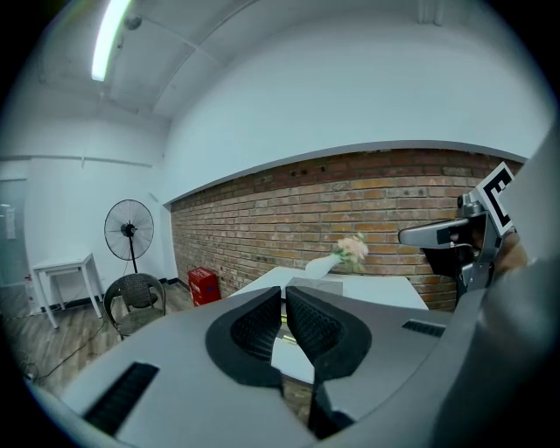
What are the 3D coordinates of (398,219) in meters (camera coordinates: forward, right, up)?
(0.541, 0.597, 0.023)

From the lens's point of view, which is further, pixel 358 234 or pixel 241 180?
pixel 241 180

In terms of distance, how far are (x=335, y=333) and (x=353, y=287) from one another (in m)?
0.622

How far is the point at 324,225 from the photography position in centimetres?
73.5

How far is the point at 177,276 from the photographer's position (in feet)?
6.339

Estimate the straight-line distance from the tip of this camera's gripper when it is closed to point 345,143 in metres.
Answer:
0.663

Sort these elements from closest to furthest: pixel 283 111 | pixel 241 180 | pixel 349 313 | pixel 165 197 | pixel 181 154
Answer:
pixel 349 313 → pixel 283 111 → pixel 241 180 → pixel 181 154 → pixel 165 197

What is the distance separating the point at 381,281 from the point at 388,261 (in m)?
0.114

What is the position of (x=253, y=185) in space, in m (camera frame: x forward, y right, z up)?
(0.968, -0.211, 0.294)

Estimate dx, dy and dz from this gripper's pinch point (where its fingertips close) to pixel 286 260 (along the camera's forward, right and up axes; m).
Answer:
(0.747, 0.028, -0.191)

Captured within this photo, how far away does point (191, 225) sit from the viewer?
58.57 inches

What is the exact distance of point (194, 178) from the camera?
1159 mm

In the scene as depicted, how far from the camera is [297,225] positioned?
810 millimetres

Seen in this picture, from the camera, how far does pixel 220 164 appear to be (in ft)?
3.087

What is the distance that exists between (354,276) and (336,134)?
743 millimetres

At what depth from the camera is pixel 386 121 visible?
0.416 meters

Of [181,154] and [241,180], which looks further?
[181,154]

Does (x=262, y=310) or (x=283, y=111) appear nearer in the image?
(x=262, y=310)

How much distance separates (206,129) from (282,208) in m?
1.159

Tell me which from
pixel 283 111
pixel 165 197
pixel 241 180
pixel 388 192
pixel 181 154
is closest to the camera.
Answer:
pixel 388 192

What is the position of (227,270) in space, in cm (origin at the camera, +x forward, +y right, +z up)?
(116.1, -51.1, -44.8)

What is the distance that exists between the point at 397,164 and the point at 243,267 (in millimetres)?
1257

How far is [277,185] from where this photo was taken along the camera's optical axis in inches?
34.13

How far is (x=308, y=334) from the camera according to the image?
0.074 m

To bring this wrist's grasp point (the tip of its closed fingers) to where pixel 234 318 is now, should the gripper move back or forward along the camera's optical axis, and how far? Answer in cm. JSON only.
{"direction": "back", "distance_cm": 5.0}

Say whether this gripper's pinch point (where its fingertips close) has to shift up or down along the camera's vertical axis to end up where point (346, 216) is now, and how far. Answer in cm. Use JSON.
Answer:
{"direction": "up", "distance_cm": 9.2}

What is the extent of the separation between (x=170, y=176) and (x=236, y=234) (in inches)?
61.13
